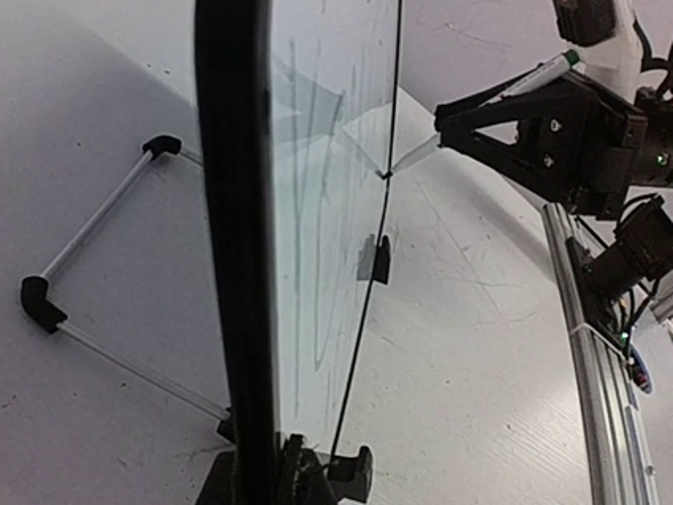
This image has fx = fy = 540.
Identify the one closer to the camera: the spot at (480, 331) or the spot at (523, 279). The spot at (480, 331)
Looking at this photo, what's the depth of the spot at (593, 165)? Approx. 0.272m
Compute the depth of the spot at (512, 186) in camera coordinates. Approx. 0.779m
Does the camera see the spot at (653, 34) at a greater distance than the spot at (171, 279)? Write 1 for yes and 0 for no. 1
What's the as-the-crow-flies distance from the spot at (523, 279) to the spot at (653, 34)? Approx. 0.422m
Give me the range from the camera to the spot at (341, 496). Approx. 0.226m
